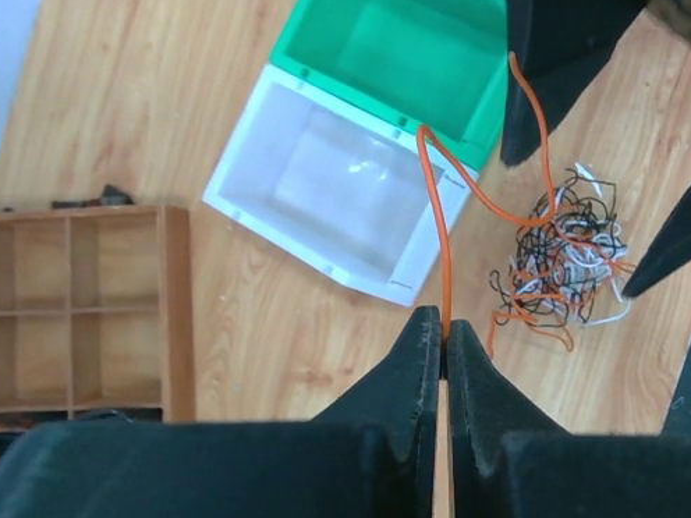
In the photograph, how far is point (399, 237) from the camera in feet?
1.687

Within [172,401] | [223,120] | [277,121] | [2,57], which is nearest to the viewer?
[277,121]

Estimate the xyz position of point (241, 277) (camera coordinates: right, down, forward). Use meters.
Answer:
(-0.092, 0.017, 0.576)

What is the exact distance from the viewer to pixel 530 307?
1.541 ft

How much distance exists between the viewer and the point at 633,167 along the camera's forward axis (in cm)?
44.0

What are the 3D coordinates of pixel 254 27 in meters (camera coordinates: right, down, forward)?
(-0.083, -0.217, 0.579)

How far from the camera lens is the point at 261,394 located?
0.565 meters

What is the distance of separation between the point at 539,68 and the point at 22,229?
55.1cm

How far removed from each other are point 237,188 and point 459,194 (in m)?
0.183

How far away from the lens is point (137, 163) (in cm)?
62.6

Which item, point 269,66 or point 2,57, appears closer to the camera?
point 269,66

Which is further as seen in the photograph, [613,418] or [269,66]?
[269,66]

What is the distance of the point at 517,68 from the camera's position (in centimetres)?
20.3

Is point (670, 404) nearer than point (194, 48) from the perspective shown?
Yes

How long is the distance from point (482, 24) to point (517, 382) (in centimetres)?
29.2

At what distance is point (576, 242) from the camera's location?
45.2cm

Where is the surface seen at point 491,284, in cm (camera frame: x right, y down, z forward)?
(12.0, 2.1, 48.4)

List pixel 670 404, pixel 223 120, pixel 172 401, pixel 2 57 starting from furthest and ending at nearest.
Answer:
pixel 2 57
pixel 223 120
pixel 172 401
pixel 670 404

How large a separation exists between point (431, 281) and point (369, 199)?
90 mm

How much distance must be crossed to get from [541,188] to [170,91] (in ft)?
1.214

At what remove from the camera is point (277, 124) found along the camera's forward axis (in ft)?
1.693

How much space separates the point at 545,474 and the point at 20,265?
674 mm

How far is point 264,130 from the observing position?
19.84 inches
